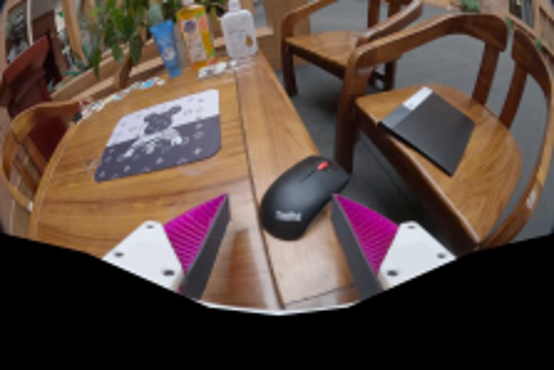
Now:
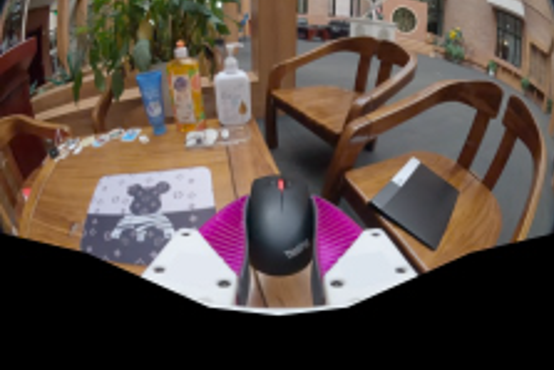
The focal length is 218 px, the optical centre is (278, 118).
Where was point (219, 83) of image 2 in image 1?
[225, 21]
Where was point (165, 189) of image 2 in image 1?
[177, 110]
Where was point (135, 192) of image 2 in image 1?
[150, 119]
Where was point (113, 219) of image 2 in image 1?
[128, 143]
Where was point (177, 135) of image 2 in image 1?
[191, 73]
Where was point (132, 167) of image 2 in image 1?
[150, 103]
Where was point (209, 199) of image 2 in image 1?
[215, 109]
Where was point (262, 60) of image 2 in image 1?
[274, 14]
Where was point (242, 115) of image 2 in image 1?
[249, 47]
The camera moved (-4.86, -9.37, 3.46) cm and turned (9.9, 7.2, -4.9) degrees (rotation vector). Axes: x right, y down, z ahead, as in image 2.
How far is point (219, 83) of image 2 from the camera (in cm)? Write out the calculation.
Match in image 1: (225, 21)
Lens distortion: too large to triangulate
Depth by eye ≈ 49.5 cm
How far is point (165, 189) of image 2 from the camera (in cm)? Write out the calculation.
Match in image 1: (177, 110)
Lens distortion: too large to triangulate
Depth by eye ≈ 33.1 cm
